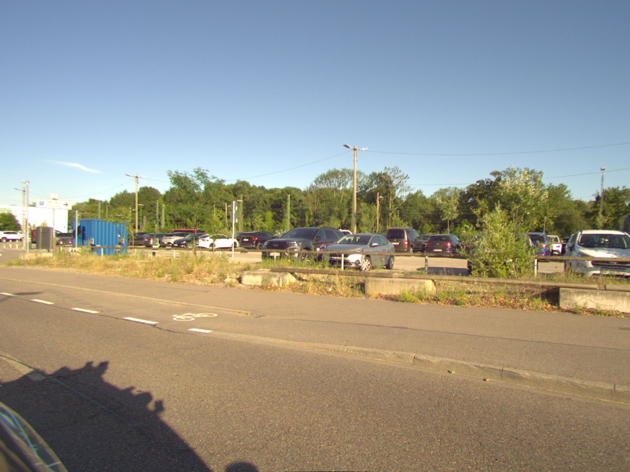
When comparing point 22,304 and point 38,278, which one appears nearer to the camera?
point 22,304

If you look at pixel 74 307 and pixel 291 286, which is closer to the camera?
pixel 74 307

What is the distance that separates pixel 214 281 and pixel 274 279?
2403 mm

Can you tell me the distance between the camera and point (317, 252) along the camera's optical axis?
14.1 metres

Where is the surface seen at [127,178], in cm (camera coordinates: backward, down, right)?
(-4762, -666, -2211)

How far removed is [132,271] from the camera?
16.1 metres

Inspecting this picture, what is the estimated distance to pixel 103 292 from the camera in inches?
468

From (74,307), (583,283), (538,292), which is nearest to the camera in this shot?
(583,283)

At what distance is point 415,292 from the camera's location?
8907 millimetres

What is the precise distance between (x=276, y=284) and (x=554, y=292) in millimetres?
6991

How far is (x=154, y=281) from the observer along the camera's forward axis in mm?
13961

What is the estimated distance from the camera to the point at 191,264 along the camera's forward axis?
1520 cm

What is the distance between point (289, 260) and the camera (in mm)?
13062

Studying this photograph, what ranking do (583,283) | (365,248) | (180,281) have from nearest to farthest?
(583,283), (180,281), (365,248)

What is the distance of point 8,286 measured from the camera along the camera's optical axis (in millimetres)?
13393

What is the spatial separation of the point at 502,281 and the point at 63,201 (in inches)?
876

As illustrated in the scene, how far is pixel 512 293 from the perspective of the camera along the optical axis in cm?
861

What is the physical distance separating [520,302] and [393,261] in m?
9.31

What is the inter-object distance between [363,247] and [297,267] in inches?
129

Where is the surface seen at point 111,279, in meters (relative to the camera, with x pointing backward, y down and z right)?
(-14.71, 1.55, -7.41)

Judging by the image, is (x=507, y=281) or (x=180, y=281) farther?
(x=180, y=281)

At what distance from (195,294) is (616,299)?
9617 mm

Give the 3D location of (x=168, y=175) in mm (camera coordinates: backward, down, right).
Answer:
(-17360, -2565, -6335)
